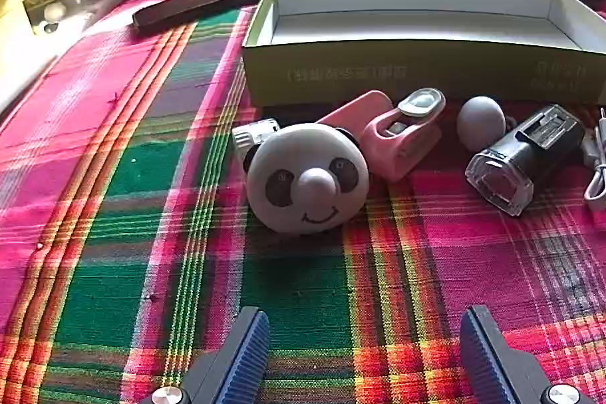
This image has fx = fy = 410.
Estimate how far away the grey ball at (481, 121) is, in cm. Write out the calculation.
True span ≈ 2.2 cm
Edge pixels: (457, 134), (503, 111)
Apparent span = √((503 − 457)² + (134 − 111)²) = 51 px
Depth = focal length × true span ÷ apparent span = 410 × 2.2 ÷ 51 = 17.7 cm
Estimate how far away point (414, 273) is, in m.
0.138
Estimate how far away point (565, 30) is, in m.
0.287
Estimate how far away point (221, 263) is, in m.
0.141
